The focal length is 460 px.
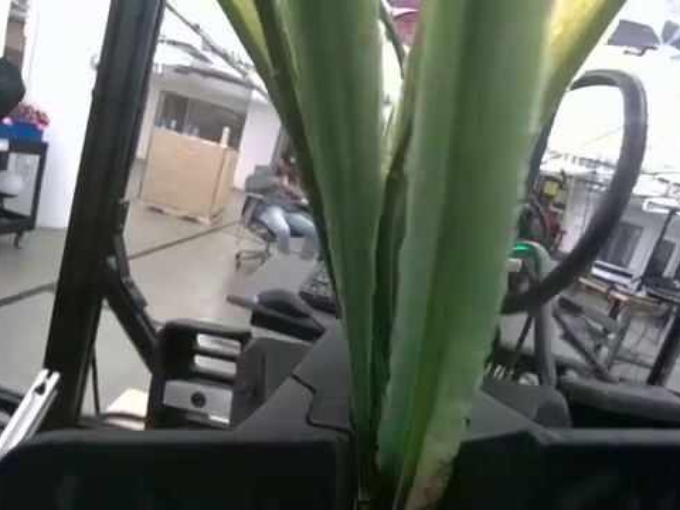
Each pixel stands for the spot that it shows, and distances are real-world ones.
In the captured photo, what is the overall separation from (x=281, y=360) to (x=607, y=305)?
17.162 feet

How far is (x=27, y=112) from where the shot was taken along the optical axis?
3.101m

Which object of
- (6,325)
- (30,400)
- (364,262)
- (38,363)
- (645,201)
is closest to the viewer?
(364,262)

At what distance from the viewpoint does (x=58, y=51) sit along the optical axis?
3.274m

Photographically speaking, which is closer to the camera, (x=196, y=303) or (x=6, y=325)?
(x=6, y=325)

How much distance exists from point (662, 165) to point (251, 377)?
15.642 feet

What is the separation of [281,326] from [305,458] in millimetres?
950

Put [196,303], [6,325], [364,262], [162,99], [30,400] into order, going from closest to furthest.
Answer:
[364,262]
[30,400]
[6,325]
[196,303]
[162,99]

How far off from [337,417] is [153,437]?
31 mm

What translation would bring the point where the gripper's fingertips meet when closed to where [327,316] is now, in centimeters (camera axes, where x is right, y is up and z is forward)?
(-3.2, -11.6, 89.9)

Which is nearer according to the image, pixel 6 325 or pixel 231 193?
pixel 6 325

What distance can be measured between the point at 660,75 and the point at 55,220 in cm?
496.9

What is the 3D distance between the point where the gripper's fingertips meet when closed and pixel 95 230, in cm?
39.0

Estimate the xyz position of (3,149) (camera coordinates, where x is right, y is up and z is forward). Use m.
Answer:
(-2.300, 0.721, 2.984)

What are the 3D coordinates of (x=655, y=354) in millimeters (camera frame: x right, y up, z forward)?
(2858, -909, 4297)

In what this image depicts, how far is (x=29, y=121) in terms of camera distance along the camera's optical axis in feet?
10.252

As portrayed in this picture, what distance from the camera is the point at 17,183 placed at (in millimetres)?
3268

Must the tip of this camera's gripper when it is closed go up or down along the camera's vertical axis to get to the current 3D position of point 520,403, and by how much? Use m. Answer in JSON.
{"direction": "down", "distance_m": 0.029}

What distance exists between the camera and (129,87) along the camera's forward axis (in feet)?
1.317

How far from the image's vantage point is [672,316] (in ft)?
13.333

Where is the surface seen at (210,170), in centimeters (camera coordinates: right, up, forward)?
(-148.0, 95.8, 514.8)

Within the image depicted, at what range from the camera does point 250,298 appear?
3.164 ft

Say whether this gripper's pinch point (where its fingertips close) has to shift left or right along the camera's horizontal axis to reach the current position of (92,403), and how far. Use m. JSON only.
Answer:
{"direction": "left", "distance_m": 0.302}

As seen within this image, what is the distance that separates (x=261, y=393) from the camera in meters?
0.146

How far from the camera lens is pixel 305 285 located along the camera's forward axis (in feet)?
3.625

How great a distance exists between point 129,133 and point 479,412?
43.2cm
